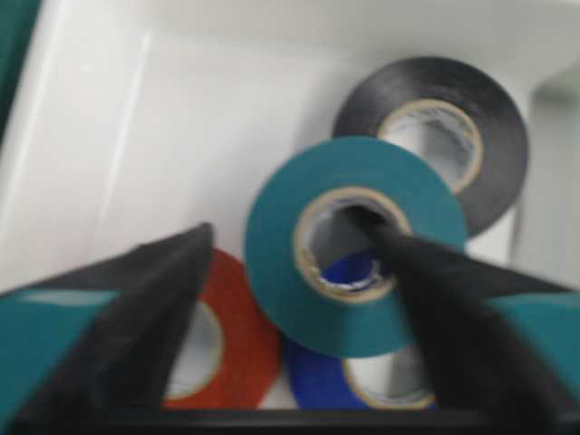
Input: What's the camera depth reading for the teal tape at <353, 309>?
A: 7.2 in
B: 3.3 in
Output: A
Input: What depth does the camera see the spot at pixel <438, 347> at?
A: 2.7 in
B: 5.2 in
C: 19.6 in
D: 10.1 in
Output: B
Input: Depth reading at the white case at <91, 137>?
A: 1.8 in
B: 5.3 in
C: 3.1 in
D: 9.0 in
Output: D
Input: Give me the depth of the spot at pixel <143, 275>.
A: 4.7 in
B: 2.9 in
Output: A
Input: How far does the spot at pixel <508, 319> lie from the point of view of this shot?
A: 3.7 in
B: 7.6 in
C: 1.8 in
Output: A
